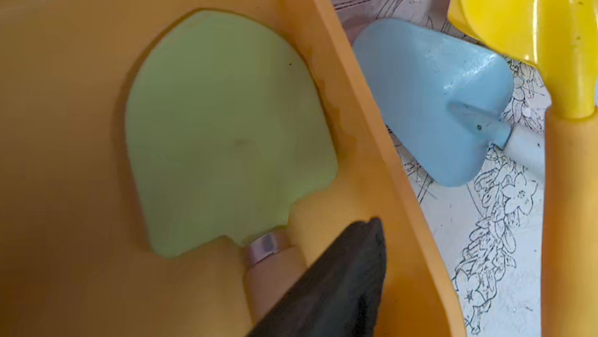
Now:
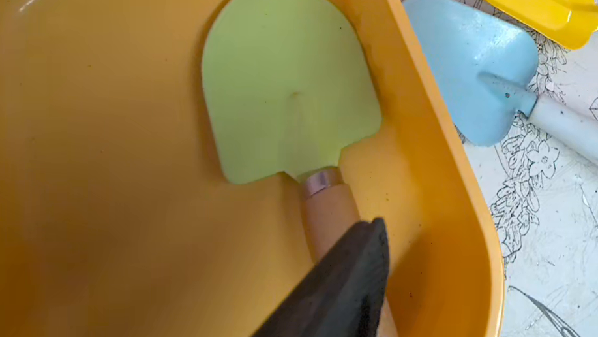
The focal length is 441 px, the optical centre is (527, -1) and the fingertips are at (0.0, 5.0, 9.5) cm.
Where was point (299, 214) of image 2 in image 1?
[241, 285]
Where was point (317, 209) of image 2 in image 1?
[261, 280]
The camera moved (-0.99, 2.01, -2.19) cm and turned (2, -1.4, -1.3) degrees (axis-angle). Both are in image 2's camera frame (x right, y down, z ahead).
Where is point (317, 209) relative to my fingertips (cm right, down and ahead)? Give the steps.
In image 1: (261, 280)
Lens distortion: small
Without the rotation = (261, 280) rotated by (-2, 1.4, 1.3) degrees = (263, 292)
Shift in y = 292 − 209 = 83 px
Pixels from centre = 292 − (-1) = 293 px
Depth = (focal length × move down − pixels from centre × move ahead) ÷ shift = (441 × 2.01 − 293 × (-2.19)) ÷ 83 = (886.41 − (-641.67)) ÷ 83 = 1528.08 ÷ 83 = 18.4 cm
Right of the camera ≈ -8.8 cm
Down from the camera ≈ 8.2 cm
From the fingertips = (right, down, depth) − fingertips = (-8.8, 8.2, 18.4) − (0.0, 5.0, 9.5) = (-8.8, 3.2, 8.9) cm
Between the fingers? no
